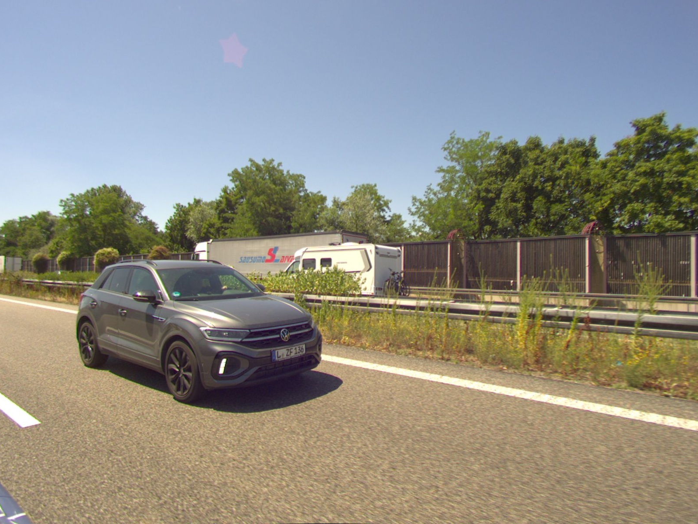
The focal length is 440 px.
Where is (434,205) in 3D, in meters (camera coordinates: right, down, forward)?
(6.19, -4.01, 32.13)

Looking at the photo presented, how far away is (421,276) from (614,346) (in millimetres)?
11435

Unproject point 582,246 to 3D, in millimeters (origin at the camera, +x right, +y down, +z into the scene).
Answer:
(12833, -843, 24699)

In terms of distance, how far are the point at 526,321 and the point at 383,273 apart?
1167 centimetres

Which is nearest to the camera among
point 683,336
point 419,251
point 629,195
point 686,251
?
point 683,336

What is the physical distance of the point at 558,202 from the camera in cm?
2702

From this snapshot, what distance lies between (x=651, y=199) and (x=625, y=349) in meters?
25.5

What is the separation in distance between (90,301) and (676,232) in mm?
26216

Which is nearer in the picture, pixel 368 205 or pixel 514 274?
pixel 514 274

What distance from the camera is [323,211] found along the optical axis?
45.6 metres

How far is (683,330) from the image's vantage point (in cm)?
617

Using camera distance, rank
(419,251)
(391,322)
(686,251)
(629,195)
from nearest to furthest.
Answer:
(391,322) < (419,251) < (686,251) < (629,195)

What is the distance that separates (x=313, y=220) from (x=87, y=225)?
2082 inches

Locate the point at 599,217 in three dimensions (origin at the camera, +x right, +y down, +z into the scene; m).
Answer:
(14.61, -2.52, 26.27)

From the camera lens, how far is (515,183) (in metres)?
28.3

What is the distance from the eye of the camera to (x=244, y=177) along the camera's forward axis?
43.0 meters

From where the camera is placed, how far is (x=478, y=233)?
3374cm

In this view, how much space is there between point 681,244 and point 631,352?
70.0 ft

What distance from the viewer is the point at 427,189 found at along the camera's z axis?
32963mm

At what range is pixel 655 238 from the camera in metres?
23.5

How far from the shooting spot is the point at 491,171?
30.4m

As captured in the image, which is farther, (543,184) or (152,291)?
(543,184)

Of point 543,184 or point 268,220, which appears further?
point 268,220
